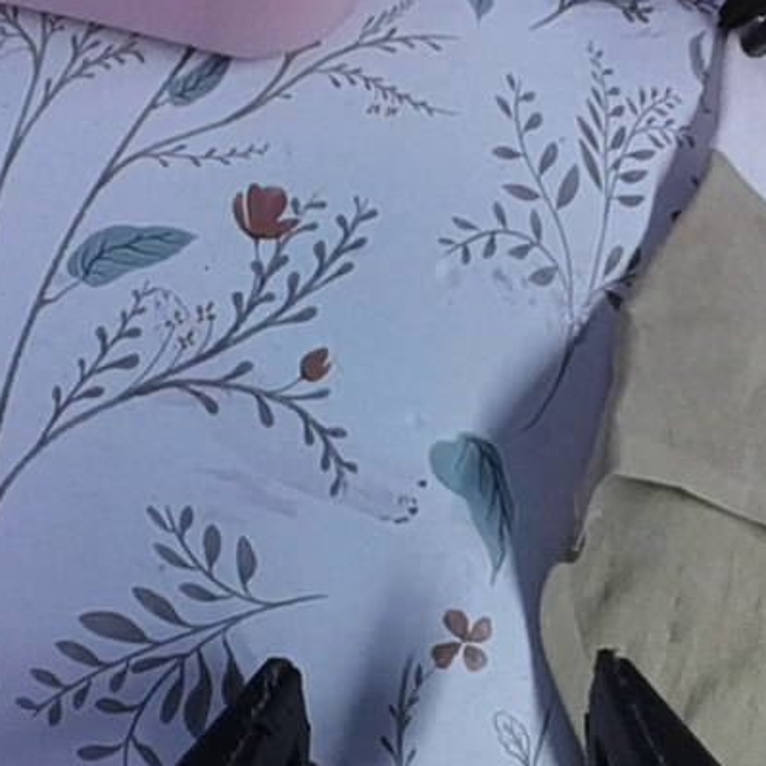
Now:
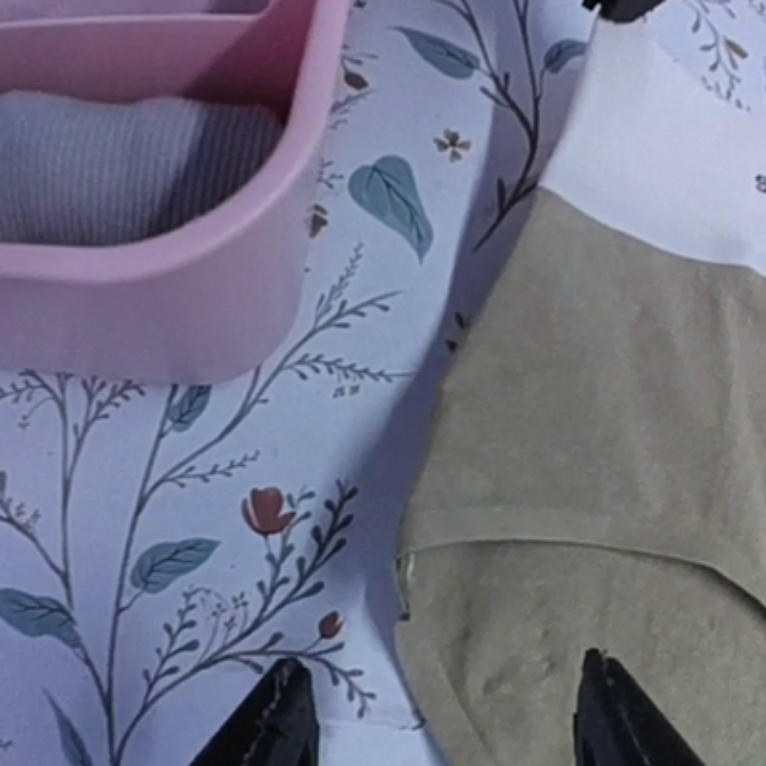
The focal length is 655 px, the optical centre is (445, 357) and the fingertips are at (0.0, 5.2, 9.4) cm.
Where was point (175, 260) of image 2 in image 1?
out of view
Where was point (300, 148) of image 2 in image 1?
out of view
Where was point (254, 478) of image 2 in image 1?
[256, 173]
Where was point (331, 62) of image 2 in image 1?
out of view
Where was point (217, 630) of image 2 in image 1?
[168, 346]
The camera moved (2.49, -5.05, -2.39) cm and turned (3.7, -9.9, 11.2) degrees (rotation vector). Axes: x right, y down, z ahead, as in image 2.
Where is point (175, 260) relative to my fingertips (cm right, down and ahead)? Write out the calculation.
Match in image 1: out of view, so can't triangulate
Depth by eye ≈ 7.5 cm
Right of the camera ≈ -3.3 cm
Down from the camera ≈ -1.2 cm
From the fingertips = (right, down, depth) - fingertips = (-3.3, -1.2, 7.5) - (0.0, 5.2, 9.4) = (-3.3, -6.4, -1.9) cm
If I closed now, would that point be between the fingertips? no
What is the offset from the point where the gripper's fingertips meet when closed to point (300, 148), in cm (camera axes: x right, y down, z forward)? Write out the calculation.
Match in image 1: out of view, so can't triangulate
Depth by eye ≈ 8.2 cm
Right of the camera ≈ -1.9 cm
Down from the camera ≈ -2.8 cm
From the fingertips = (right, down, depth) - fingertips = (-1.9, -2.8, 8.2) - (0.0, 5.2, 9.4) = (-1.9, -8.0, -1.2) cm
If I closed now, would that point be between the fingertips? no
